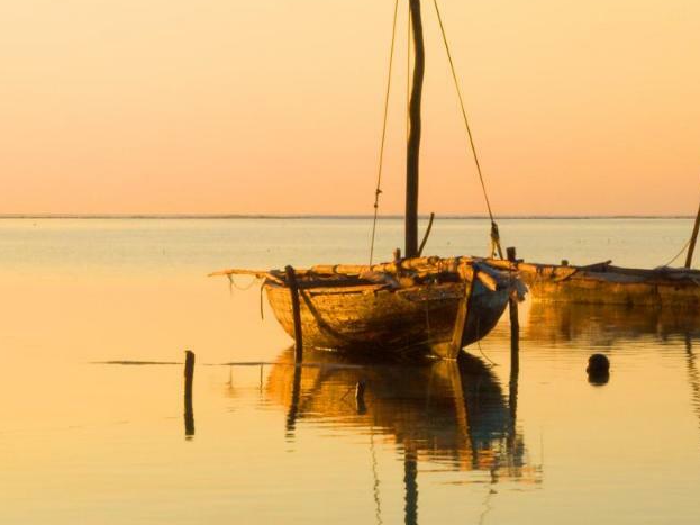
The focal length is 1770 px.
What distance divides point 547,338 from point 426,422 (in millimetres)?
21755

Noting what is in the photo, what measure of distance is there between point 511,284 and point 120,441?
1352 centimetres

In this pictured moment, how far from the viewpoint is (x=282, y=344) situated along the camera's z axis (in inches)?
1920

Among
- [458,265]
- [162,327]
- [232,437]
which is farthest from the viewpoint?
[162,327]

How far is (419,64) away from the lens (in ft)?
135

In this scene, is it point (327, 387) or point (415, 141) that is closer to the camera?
point (327, 387)

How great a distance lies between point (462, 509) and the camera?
1959 centimetres

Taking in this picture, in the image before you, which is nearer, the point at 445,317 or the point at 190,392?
the point at 190,392

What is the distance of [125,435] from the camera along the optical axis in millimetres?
26421

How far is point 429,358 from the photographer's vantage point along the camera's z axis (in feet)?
132

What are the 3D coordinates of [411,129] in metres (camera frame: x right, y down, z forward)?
(1.45, -3.10, 41.63)

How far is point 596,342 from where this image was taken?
47.4 meters

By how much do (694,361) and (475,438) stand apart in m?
15.2

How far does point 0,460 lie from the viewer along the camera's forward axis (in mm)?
23938

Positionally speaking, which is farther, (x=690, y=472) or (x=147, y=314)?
(x=147, y=314)

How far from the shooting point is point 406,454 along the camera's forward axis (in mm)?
24406

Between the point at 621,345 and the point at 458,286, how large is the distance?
953 cm

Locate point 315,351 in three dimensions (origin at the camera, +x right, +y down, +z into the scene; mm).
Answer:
(-808, 2063, 41198)

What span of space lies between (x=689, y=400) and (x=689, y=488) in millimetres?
10917

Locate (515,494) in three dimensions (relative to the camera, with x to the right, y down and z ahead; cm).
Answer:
(193, 271, 2054)

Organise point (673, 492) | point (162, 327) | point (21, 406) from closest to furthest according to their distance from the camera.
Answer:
point (673, 492) < point (21, 406) < point (162, 327)

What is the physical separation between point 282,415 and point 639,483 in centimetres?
923

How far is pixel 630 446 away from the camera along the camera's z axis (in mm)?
25121
